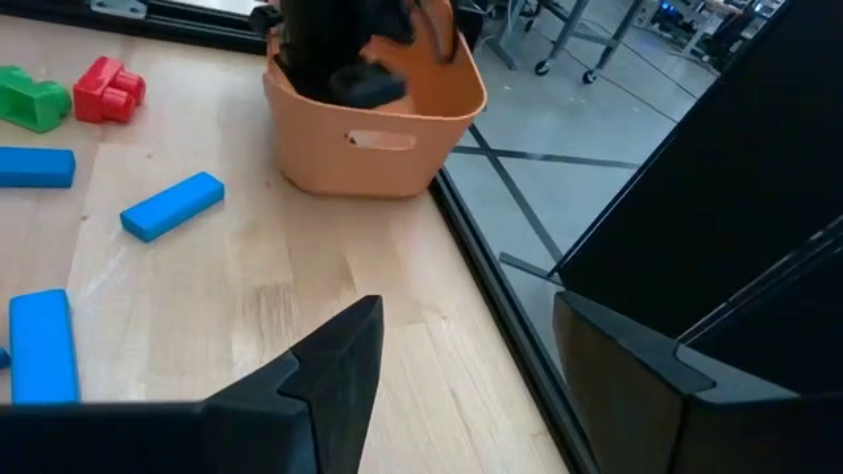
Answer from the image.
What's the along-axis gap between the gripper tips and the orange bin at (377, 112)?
approximately 24.8 centimetres
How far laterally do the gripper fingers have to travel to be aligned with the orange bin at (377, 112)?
4.8 centimetres to the left
